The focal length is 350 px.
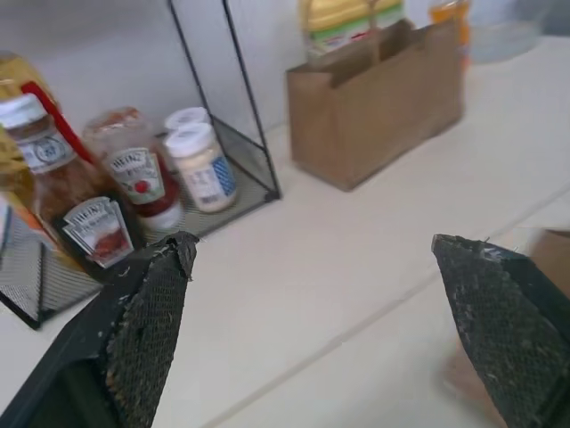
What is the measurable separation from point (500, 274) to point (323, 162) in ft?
1.179

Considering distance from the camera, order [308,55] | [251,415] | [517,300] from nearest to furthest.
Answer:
1. [517,300]
2. [251,415]
3. [308,55]

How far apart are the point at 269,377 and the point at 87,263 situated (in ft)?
0.746

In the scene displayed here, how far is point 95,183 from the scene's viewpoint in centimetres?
34.1

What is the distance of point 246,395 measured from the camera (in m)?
0.250

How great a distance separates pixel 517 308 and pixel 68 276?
433 mm

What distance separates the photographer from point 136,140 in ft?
1.248

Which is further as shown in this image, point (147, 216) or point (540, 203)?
point (147, 216)

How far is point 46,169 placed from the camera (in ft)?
1.043

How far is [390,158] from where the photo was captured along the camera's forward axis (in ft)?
1.405

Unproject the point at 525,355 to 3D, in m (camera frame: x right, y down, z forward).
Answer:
(0.045, 0.026, 0.066)

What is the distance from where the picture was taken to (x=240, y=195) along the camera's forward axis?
1.504ft

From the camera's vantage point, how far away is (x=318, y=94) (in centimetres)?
37.0

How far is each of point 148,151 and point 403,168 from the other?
29.8 cm

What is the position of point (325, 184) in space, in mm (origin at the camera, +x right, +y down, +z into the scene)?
(51, -43, 438)

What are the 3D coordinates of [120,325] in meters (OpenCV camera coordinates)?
(-0.029, 0.019, 0.062)

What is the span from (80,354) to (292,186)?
0.399 metres

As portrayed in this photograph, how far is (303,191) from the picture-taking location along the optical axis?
437 mm

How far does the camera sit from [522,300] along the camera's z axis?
0.066m

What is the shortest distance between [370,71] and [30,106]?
31.1 centimetres

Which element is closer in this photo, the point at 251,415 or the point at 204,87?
the point at 251,415

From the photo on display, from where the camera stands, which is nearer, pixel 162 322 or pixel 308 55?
pixel 162 322

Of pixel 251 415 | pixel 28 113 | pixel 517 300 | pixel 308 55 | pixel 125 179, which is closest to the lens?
pixel 517 300
